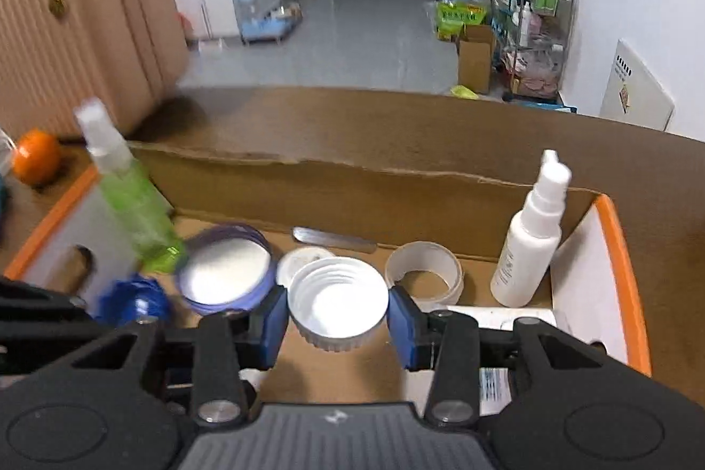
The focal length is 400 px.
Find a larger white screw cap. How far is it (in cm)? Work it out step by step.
Pixel: (337, 305)
Edge pixels: (293, 320), (386, 284)
Size in pixels = sqrt((386 - 293)**2 + (320 - 284)**2) = 100 px
Actual size ~ 3.4 cm
Distance = focal length * actual size / size in pixels = 400 * 3.4 / 100 = 13.6 cm
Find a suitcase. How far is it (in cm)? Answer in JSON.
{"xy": [70, 30], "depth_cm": 29.0}
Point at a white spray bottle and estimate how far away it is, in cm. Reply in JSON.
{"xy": [529, 249], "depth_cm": 18.3}
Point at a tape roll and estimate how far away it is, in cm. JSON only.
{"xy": [425, 264], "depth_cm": 23.2}
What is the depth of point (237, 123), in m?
0.397
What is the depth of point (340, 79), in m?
2.087
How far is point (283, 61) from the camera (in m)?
2.323
